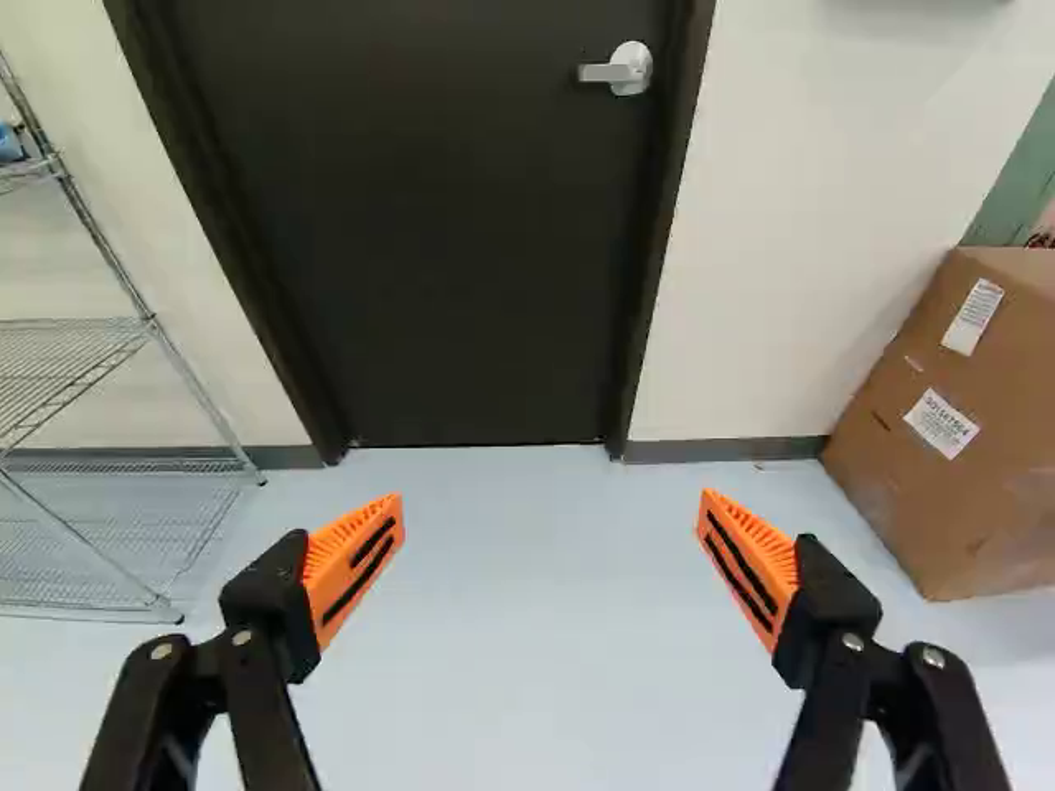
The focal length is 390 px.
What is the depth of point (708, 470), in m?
1.236
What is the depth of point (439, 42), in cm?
69.7
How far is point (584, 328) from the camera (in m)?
1.084
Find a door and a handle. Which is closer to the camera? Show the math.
Door: pixel (444, 248), depth ≈ 94.8 cm
Handle: pixel (617, 68), depth ≈ 67.9 cm
Depths: 67.9 < 94.8
Closer to the camera: handle
